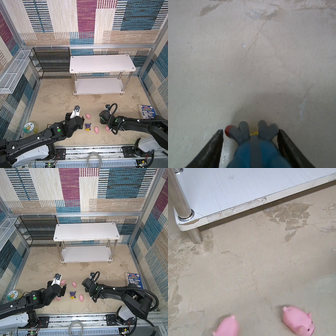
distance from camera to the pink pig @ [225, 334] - 22.9 cm.
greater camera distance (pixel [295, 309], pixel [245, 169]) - Pixel [245, 169].
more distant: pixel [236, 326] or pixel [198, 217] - Pixel [198, 217].
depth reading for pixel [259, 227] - 37.8 cm.
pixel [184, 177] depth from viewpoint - 39.5 cm.
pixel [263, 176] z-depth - 37.0 cm.
